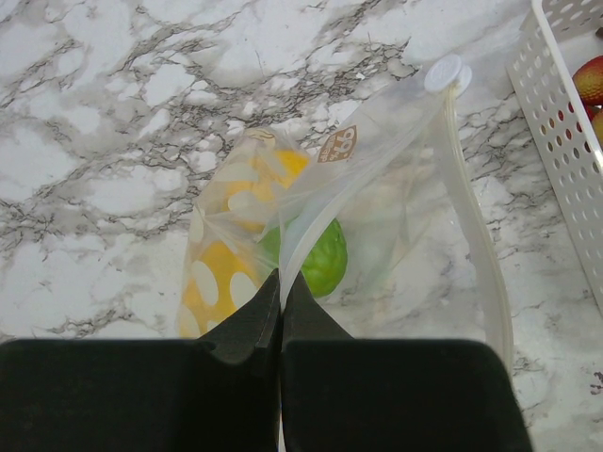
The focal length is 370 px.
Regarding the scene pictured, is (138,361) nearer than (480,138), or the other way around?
(138,361)

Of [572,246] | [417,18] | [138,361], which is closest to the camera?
[138,361]

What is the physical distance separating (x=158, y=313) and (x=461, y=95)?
35.5 centimetres

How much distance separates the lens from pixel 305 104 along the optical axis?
359 millimetres

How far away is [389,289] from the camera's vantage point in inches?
13.00

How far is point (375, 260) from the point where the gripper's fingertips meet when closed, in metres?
0.199

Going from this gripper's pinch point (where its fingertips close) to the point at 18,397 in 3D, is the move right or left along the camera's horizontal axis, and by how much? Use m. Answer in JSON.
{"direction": "left", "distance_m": 0.017}

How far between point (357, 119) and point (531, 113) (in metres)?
0.145

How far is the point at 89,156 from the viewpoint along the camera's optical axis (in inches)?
15.63

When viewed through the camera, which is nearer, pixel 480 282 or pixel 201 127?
pixel 480 282

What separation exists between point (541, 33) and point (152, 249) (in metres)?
0.376

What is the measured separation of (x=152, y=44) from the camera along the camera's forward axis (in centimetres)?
39.6

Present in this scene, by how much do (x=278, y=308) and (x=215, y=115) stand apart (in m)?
0.318

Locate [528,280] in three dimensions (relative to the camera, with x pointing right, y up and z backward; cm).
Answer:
(19.0, -4.2, -31.1)

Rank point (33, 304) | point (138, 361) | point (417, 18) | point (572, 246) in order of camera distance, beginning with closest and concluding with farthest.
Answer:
point (138, 361) < point (572, 246) < point (417, 18) < point (33, 304)

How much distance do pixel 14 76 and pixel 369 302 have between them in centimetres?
47.3

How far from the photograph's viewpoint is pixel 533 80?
284mm

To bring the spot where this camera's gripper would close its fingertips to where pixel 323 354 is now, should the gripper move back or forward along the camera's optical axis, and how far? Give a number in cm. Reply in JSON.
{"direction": "back", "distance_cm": 11.7}

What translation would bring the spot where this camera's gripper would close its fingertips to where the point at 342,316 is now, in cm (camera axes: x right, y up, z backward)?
(4.1, -6.0, -18.7)

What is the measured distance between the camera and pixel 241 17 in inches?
14.94

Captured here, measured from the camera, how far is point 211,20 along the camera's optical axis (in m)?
0.385

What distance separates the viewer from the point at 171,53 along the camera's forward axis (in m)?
0.390

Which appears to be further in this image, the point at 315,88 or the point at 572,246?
the point at 315,88

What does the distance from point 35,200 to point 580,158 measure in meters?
0.513

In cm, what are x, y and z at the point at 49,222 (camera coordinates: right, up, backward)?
(-27.9, 0.9, -39.9)

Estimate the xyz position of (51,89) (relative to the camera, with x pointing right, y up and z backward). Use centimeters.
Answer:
(-28.7, 16.0, -41.4)

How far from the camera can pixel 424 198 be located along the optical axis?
33.2 centimetres
